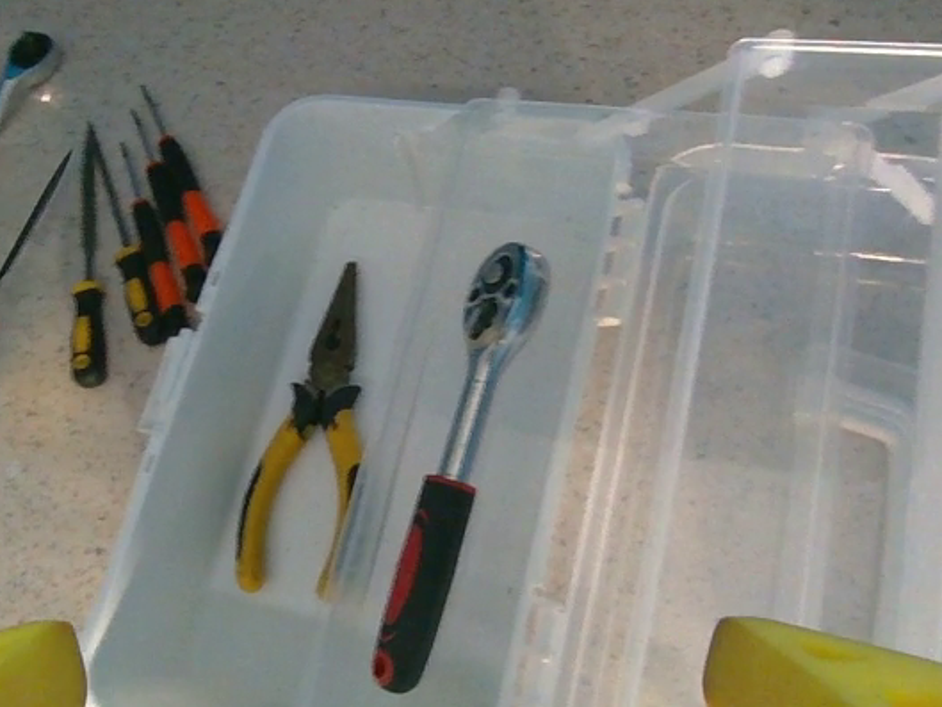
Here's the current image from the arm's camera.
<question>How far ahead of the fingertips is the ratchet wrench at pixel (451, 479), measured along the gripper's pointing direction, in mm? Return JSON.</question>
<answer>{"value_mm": 118}</answer>
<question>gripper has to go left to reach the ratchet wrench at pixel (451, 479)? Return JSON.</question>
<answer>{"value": false}</answer>
